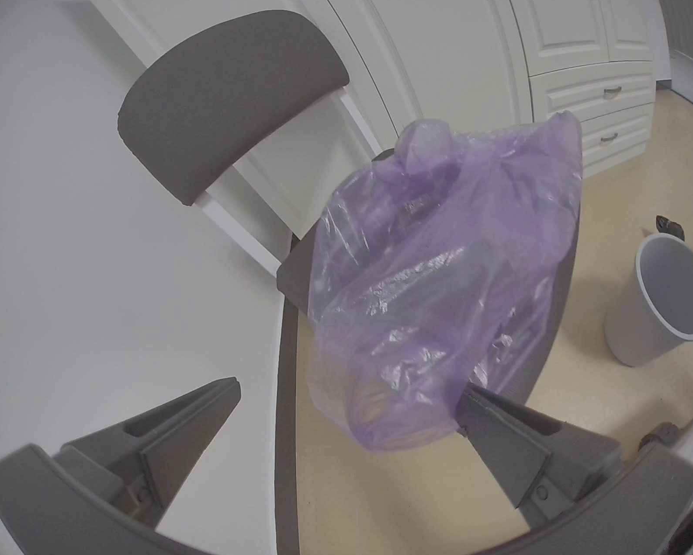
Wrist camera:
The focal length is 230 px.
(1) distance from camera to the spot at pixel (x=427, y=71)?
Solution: 37.2 cm.
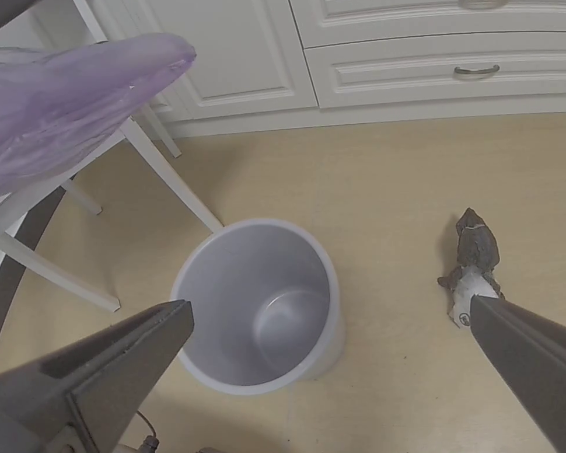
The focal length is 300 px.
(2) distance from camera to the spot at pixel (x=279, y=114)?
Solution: 81.9 cm.
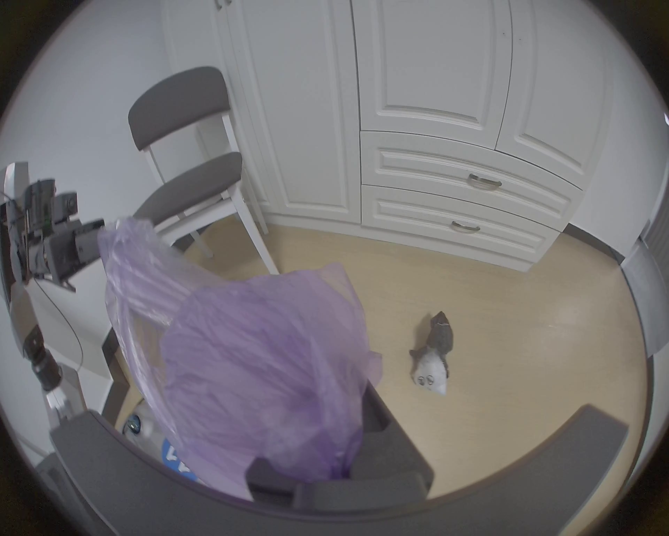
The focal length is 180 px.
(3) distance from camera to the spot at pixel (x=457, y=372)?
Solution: 41.9 cm.
